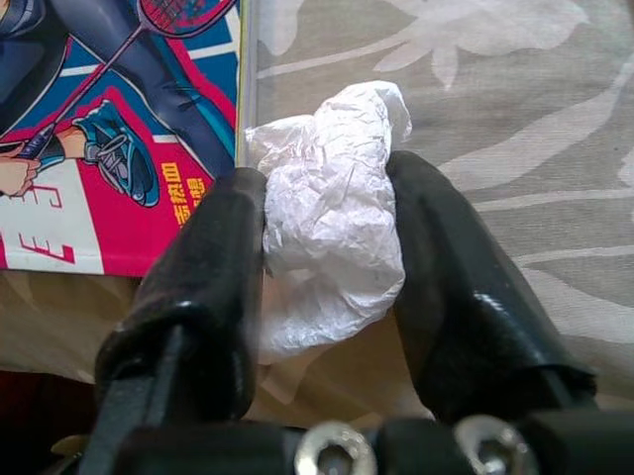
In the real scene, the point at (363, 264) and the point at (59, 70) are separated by 0.126 m, point to point.
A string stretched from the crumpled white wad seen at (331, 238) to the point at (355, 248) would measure 0.005 m.
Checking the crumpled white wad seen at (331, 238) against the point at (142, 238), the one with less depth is the crumpled white wad seen at (331, 238).
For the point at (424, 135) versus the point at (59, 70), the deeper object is the point at (59, 70).
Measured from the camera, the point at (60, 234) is 0.146 m away.
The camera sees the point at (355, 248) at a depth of 0.071 m.
